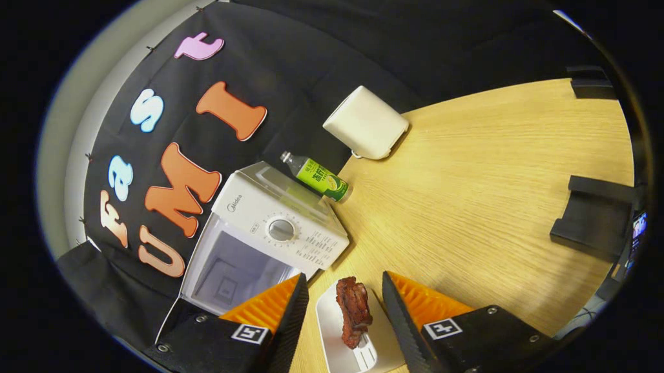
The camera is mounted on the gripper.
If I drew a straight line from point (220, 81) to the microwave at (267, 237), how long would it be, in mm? It's about 700 mm.
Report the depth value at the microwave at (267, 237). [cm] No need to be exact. Roughly 30 cm.
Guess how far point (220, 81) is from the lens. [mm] 602 mm from the camera.
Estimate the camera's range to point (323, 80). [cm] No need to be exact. Around 67 cm.
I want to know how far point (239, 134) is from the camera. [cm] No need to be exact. About 66 cm.
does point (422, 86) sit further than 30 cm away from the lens Yes.
